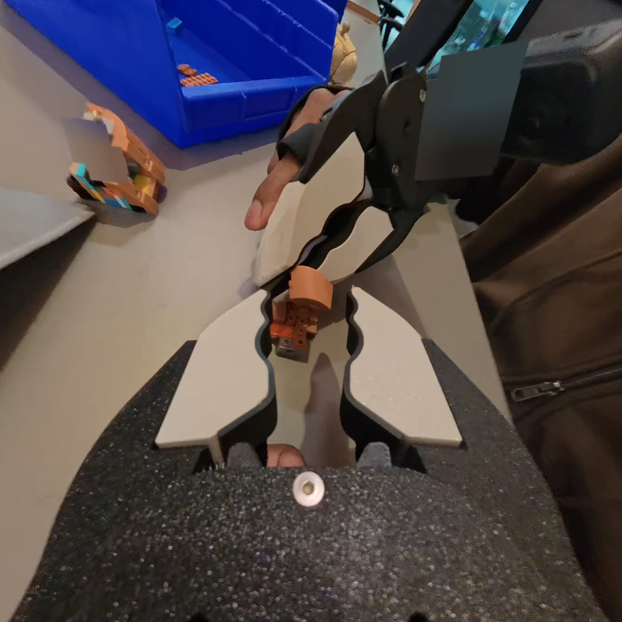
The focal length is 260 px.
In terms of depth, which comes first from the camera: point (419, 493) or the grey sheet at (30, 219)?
point (419, 493)

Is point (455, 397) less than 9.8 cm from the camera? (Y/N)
Y

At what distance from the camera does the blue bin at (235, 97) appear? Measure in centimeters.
~22.8 cm

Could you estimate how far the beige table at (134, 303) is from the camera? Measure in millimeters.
~160 mm

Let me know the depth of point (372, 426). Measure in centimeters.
~6.8 cm

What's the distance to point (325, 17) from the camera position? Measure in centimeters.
~27.5 cm

